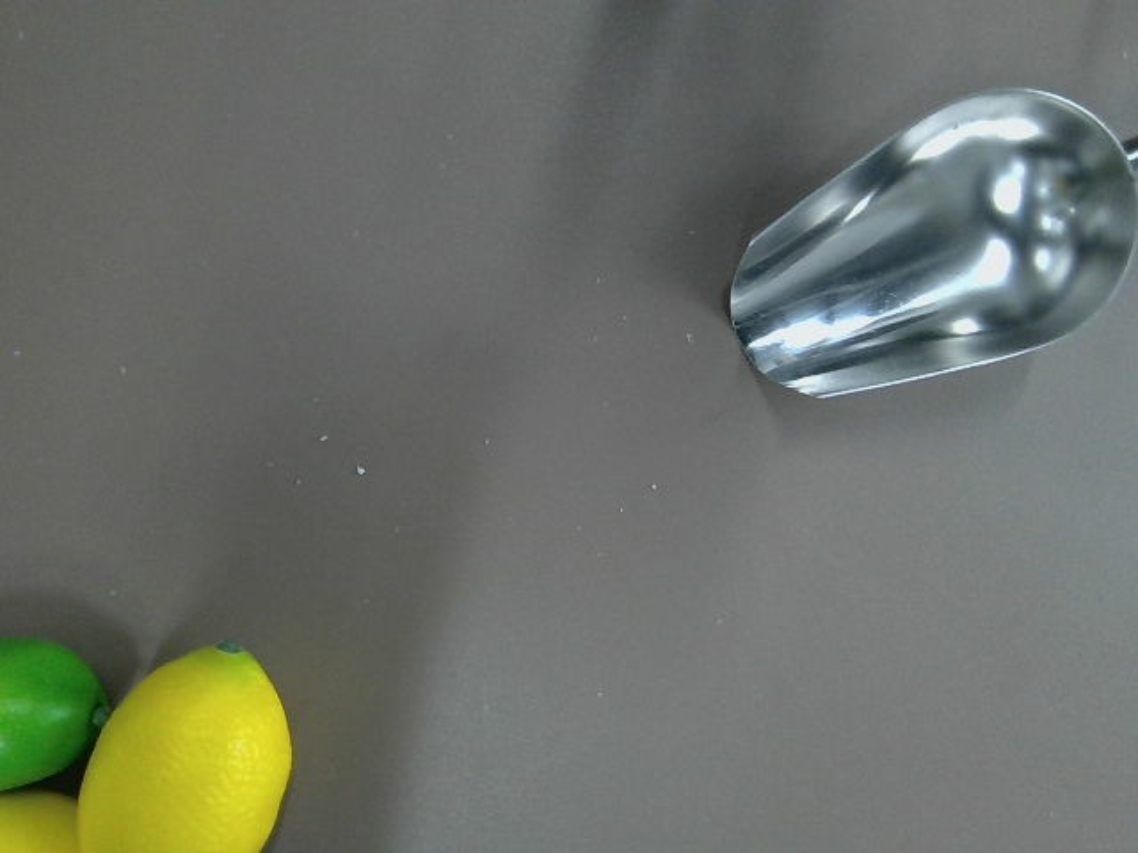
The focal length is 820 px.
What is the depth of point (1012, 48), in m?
0.349
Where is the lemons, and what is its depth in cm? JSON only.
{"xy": [185, 757], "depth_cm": 27.2}
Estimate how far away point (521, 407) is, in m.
0.337
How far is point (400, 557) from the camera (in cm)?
33.4
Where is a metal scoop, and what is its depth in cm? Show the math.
Location: (925, 249)
Edge pixels: (892, 138), (992, 362)
Size in the image = sqrt((992 - 892)^2 + (362 - 138)^2) = 245 px
True size: about 9.5 cm
Depth = focal length * true size / size in the image = 820 * 9.5 / 245 = 31.8 cm
